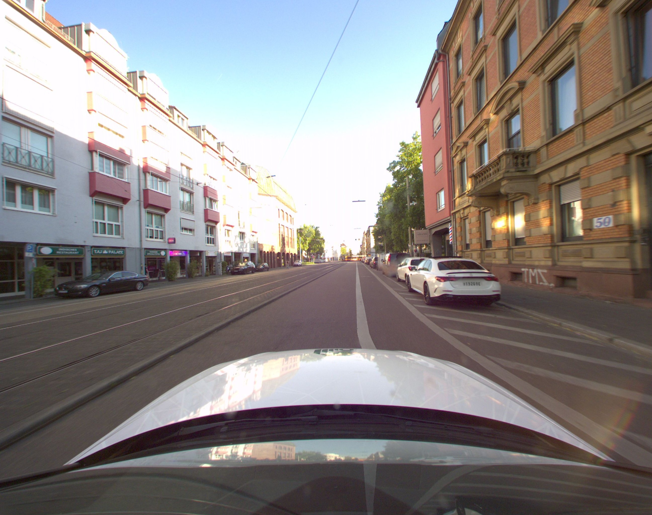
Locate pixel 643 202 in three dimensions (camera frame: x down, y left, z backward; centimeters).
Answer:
(-132, -783, -610)

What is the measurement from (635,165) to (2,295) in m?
28.5

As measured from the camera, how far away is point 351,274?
22000mm

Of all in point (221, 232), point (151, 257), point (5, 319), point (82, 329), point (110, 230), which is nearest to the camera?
point (82, 329)

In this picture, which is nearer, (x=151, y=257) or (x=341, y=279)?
(x=341, y=279)

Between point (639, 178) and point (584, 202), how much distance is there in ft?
4.08

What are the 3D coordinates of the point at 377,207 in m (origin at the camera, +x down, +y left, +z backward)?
(-10.33, -10.17, -52.86)

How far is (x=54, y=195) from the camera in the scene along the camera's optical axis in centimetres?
1471

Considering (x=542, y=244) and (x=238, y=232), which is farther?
(x=238, y=232)

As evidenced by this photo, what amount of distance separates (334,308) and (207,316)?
138 inches

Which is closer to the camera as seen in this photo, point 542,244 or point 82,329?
point 82,329

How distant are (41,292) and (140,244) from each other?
758 cm

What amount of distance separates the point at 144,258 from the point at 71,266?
4825 mm

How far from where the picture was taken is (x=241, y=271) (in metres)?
32.5

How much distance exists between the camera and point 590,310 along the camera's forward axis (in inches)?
229

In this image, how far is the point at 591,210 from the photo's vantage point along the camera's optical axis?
23.4 ft

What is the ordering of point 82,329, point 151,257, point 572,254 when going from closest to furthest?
point 82,329 → point 572,254 → point 151,257

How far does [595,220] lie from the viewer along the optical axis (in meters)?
7.01

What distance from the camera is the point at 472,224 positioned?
14.4m

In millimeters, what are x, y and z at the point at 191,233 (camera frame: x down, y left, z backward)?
(-2493, 15448, -27064)

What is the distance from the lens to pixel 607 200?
668cm

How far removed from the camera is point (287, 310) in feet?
23.8

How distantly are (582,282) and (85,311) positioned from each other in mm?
16025
